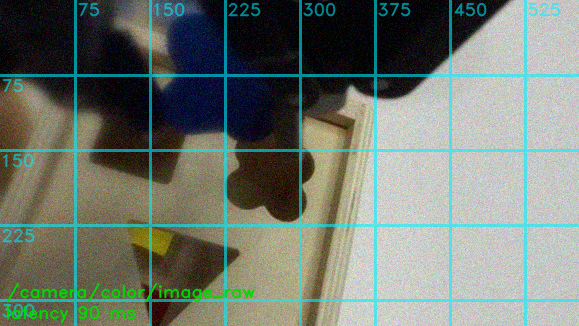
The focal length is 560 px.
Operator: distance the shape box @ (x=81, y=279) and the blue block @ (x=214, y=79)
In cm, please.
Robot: 11.3
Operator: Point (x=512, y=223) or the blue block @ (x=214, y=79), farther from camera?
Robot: point (x=512, y=223)
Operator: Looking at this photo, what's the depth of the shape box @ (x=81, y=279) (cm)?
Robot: 22.9
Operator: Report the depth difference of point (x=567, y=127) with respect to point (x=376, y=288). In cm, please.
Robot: 10.3
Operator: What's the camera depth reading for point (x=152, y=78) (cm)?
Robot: 16.1
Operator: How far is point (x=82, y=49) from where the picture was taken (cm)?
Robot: 10.5
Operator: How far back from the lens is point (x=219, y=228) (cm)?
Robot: 25.1
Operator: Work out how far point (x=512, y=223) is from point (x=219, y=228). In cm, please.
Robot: 29.2
